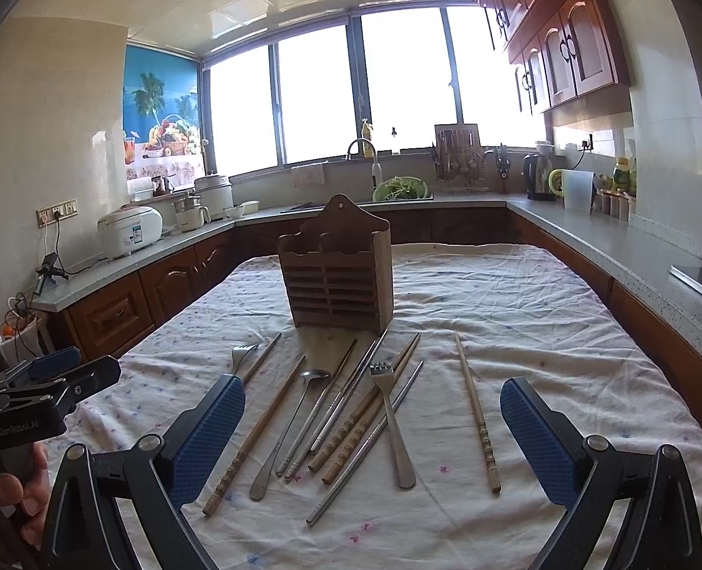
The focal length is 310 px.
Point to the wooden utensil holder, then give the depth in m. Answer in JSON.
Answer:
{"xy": [339, 274], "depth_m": 0.405}

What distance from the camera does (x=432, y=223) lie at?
54.49 inches

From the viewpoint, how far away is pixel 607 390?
0.724 feet

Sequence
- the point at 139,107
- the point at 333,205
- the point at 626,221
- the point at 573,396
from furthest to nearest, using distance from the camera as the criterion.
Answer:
the point at 139,107 > the point at 626,221 > the point at 333,205 > the point at 573,396

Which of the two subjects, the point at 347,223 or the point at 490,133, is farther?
the point at 490,133

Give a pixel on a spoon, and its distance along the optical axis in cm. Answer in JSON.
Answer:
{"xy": [289, 425], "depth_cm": 27.1}

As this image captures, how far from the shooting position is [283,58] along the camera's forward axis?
1908 mm

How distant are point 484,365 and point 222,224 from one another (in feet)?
5.21

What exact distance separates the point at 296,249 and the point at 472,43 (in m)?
2.17

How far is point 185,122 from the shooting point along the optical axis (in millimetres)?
1956

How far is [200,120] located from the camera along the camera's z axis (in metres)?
2.13

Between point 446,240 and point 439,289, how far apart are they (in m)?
0.94

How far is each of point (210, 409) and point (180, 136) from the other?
8.345 ft

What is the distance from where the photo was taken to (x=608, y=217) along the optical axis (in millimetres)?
779

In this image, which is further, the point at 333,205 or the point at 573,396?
the point at 333,205

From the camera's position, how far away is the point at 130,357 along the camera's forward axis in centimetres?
41.1

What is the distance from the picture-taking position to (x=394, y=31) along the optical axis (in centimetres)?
164.7

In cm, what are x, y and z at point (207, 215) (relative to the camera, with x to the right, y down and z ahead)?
(-85.7, -41.1, 166.8)

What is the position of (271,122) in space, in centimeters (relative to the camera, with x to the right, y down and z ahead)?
(-63.2, -125.9, 211.1)
